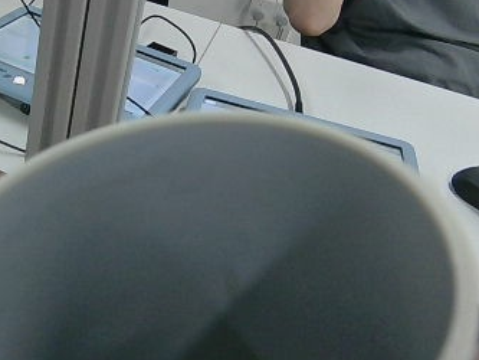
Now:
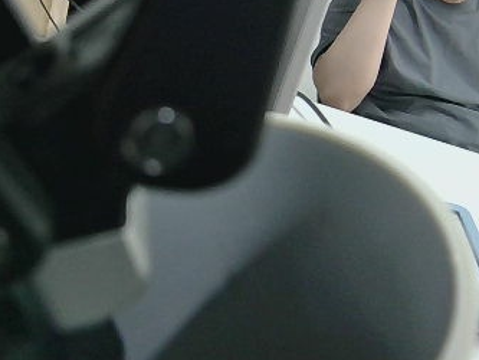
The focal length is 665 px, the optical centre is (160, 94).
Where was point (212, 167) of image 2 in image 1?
moved
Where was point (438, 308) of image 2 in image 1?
on the gripper
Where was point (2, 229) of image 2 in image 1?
out of view
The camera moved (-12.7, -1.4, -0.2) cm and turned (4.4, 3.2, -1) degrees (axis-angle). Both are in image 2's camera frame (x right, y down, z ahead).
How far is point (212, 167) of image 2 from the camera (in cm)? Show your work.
Same point in image 1: it moved, so can't triangulate
Estimated depth ≈ 7.0 cm
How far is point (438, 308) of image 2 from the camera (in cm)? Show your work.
Same point in image 1: it moves with the camera, so can't triangulate
Estimated depth ≈ 10.1 cm
